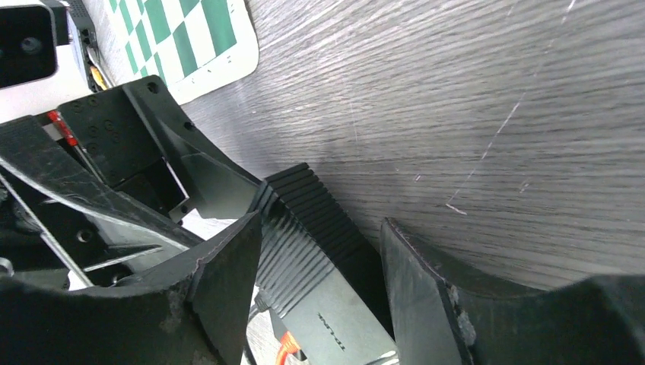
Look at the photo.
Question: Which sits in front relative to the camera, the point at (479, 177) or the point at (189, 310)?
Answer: point at (189, 310)

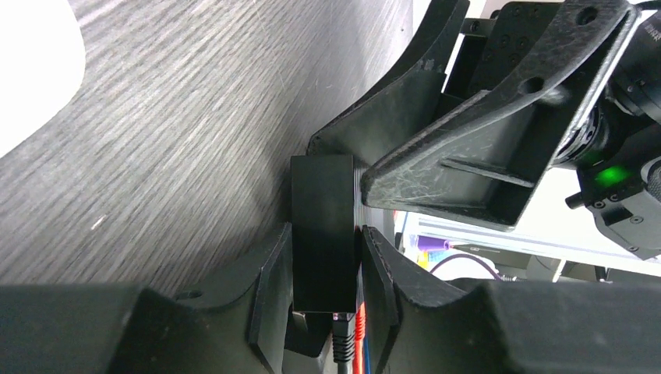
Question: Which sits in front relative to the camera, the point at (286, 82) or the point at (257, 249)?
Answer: point at (257, 249)

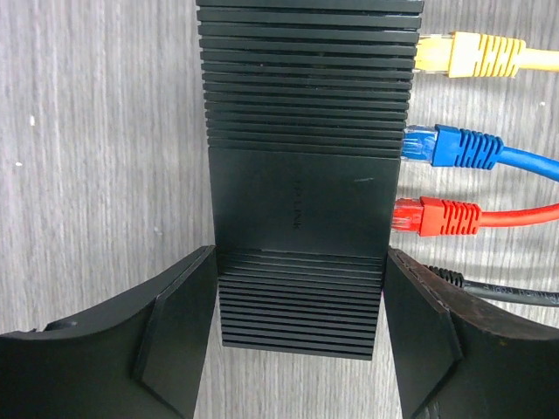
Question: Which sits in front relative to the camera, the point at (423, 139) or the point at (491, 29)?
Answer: point at (423, 139)

